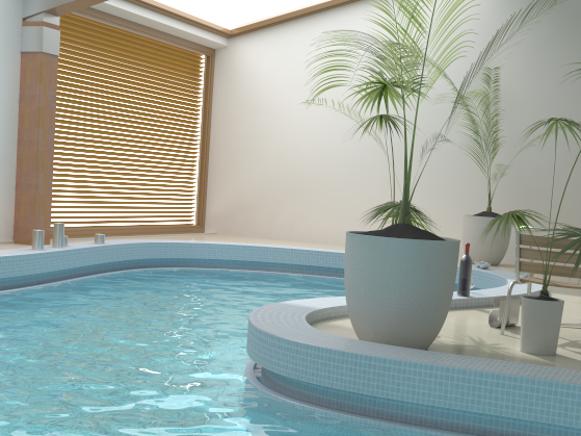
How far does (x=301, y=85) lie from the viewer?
14.6m

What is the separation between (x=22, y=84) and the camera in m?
10.6

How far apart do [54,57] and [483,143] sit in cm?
572

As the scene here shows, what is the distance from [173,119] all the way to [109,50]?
1.99 m

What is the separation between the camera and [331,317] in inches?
249

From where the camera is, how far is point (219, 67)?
15190mm

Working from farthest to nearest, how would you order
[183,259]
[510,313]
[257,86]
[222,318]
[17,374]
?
[257,86] → [183,259] → [222,318] → [510,313] → [17,374]

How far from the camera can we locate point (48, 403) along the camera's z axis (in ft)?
14.8

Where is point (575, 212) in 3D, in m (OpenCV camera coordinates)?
(3.97, -0.07, 12.95)

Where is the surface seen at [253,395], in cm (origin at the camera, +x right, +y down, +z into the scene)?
(-20, 97, 496)

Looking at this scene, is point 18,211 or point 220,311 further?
point 18,211

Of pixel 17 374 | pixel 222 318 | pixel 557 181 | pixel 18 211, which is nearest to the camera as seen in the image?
pixel 17 374

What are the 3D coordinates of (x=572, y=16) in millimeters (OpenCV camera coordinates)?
(3888, -2777, 12968)

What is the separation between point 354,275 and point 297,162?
9.52 metres

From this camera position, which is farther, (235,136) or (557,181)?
(235,136)

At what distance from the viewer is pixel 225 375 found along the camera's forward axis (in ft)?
17.9

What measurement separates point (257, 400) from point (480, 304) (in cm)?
323

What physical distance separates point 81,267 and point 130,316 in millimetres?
2798

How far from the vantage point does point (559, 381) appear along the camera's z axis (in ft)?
13.9

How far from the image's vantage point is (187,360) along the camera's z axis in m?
5.81

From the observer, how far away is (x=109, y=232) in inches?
505

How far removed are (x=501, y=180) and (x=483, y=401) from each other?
935 cm

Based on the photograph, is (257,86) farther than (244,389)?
Yes
